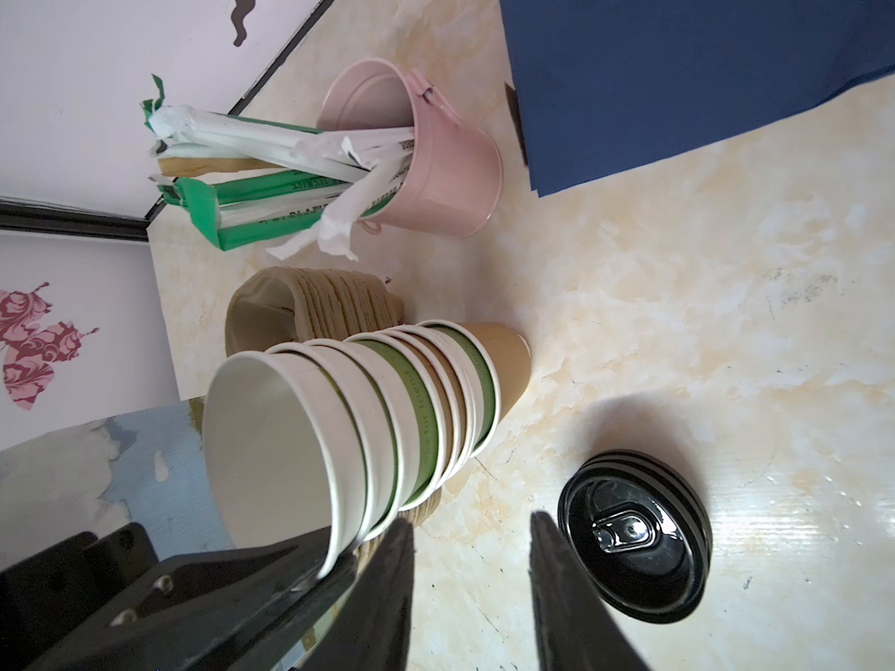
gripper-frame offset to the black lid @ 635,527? right 108 mm, down 137 mm, forward 105 mm
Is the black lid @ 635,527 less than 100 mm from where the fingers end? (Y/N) N
